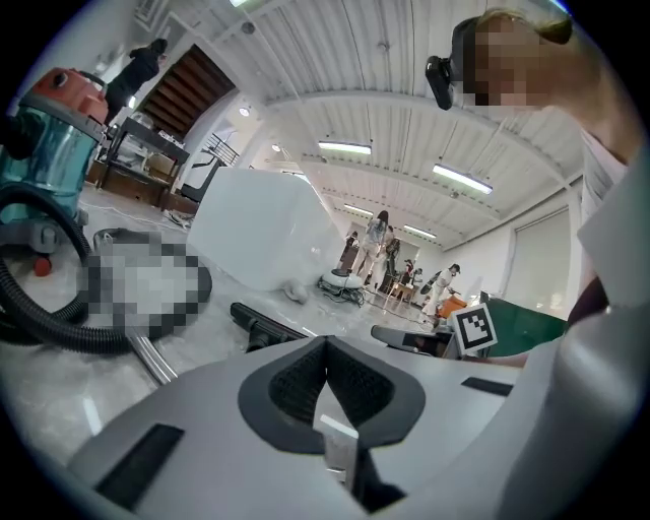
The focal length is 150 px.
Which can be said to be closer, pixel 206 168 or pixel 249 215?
pixel 249 215

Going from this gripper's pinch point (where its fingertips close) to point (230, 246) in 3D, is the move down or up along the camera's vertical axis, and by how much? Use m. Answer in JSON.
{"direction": "up", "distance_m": 0.135}

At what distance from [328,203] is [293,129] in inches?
129.11

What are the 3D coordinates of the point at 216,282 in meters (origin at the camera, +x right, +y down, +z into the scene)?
(-0.430, 0.084, 0.547)

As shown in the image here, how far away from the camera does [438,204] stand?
349.2 centimetres

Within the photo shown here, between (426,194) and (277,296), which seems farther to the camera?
(426,194)

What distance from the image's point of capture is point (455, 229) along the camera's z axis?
4042 millimetres

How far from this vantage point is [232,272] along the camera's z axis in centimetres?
69.6

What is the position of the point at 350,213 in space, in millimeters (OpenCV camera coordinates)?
(1161, -2052, 6294)

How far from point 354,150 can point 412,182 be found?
59.29 inches

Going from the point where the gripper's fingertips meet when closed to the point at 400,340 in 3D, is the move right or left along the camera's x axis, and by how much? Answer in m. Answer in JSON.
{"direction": "right", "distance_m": 0.109}

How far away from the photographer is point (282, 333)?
1.135 ft

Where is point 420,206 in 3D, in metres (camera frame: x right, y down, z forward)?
(2.906, -1.659, 4.003)

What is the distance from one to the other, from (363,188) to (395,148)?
2.065 m

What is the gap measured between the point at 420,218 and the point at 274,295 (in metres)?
5.507

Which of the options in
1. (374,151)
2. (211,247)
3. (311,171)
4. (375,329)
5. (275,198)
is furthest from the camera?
(311,171)

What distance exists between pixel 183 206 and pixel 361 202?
5170mm

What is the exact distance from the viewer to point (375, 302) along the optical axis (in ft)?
6.272

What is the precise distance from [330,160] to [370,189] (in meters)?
1.536

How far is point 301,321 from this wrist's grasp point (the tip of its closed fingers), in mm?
501

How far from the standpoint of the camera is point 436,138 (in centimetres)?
183.0

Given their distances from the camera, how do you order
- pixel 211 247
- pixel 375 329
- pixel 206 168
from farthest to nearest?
pixel 206 168
pixel 211 247
pixel 375 329

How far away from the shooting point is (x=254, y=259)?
67.4 cm

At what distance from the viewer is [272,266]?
0.701m

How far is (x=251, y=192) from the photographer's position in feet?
2.350

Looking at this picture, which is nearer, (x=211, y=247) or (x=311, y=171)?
(x=211, y=247)

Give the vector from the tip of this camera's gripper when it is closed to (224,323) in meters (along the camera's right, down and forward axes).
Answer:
(-0.266, 0.108, 0.238)
